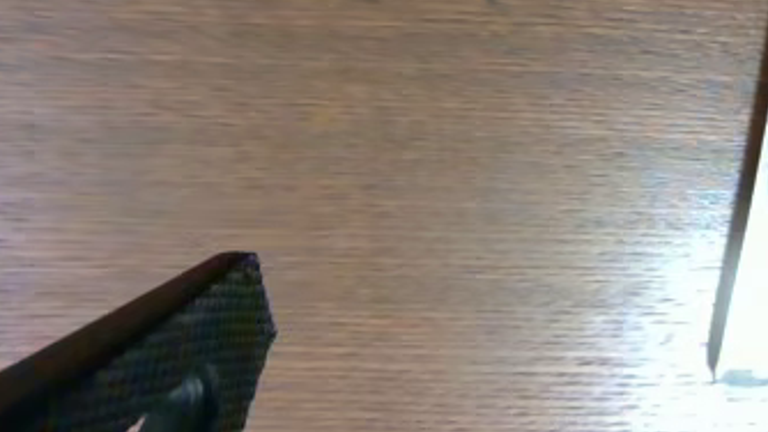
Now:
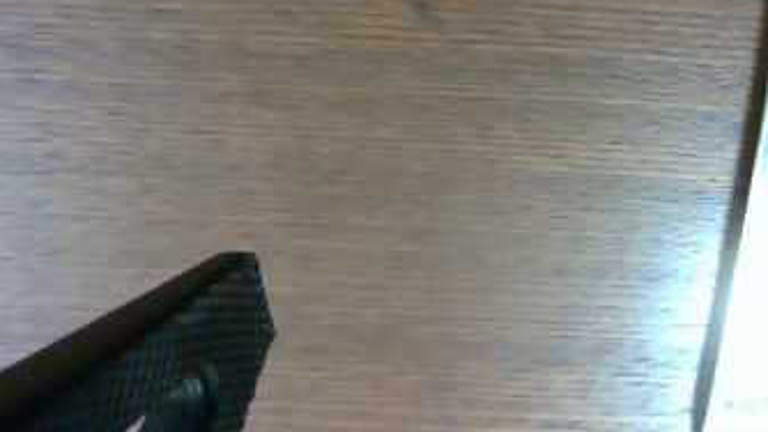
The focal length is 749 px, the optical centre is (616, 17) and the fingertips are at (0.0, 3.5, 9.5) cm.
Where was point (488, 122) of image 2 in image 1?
[543, 93]
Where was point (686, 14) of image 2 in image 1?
[710, 0]
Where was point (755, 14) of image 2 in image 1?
out of view
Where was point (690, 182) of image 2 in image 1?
[711, 142]
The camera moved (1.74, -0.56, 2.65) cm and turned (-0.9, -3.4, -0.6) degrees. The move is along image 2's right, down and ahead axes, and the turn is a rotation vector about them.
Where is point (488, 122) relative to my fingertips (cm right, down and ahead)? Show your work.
Same point in image 1: (543, 93)
Lens distortion: small
With the camera's turn undone = (543, 93) rotated by (0.9, 3.4, 0.6) degrees = (587, 80)
Shift in x = 587 - 488 = 99 px
Pixels from centre = 587 - 616 = -29 px
Depth = (focal length * move right - pixels from centre * move ahead) / shift = (749 * 1.74 - (-29) * 2.65) / 99 = (1303.26 - (-76.85)) / 99 = 1380.11 / 99 = 13.9 cm
Right of the camera = (x - centre x) * depth / focal length = (488 - 616) * 13.9 / 749 = -2.4 cm
Down from the camera = (y - centre y) * depth / focal length = (122 - 17) * 13.9 / 749 = 1.9 cm
From the fingertips = (right, down, depth) - fingertips = (-2.4, 1.9, 13.9) - (0.0, 3.5, 9.5) = (-2.4, -1.6, 4.4) cm
Would the fingertips close on that exact spot? no
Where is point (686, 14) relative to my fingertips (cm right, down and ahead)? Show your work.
Same point in image 1: (710, 0)
Lens distortion: small
With the camera's turn undone = (710, 0) rotated by (0.9, 3.4, 0.6) degrees = (756, -11)
Shift in x = 756 - 686 = 70 px
Pixels from centre = 756 - 616 = 140 px
Depth = (focal length * move right - pixels from centre * move ahead) / shift = (749 * 1.74 - 140 * 2.65) / 70 = (1303.26 - 371) / 70 = 932.26 / 70 = 13.3 cm
Right of the camera = (x - centre x) * depth / focal length = (686 - 616) * 13.3 / 749 = 1.2 cm
Down from the camera = (y - centre y) * depth / focal length = (14 - 17) * 13.3 / 749 = -0.1 cm
From the fingertips = (right, down, depth) - fingertips = (1.2, -0.1, 13.3) - (0.0, 3.5, 9.5) = (1.2, -3.6, 3.8) cm
Would the fingertips close on that exact spot? no
